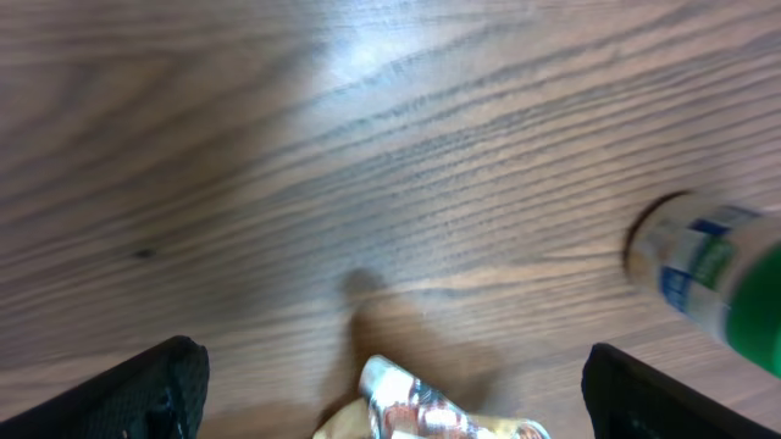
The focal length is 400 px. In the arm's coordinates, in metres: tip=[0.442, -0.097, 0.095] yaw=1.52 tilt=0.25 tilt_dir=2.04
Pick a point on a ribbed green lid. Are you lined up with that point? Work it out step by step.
Ribbed green lid: pixel (754, 315)
Where the gripper would land: (343, 223)
Error right in the image ≈ 0.164 m
Error up in the image ≈ -0.028 m
Image right, in the arm's axes = (cos(yaw), sin(yaw)) = (cos(1.52), sin(1.52)) = (0.051, 0.999)
Image up, in the arm's axes = (-sin(yaw), cos(yaw)) = (-0.999, 0.051)
Move = error right · image right + error up · image up = 0.164 · (0.051, 0.999) + (-0.028) · (-0.999, 0.051) = (0.036, 0.162) m
Goal = tip + move = (0.442, -0.097) + (0.036, 0.162) = (0.478, 0.065) m
Length of the move = √(0.036² + 0.162²) = 0.166 m
Lined up (within 0.02 m)? 0.166 ≥ 0.02, so no
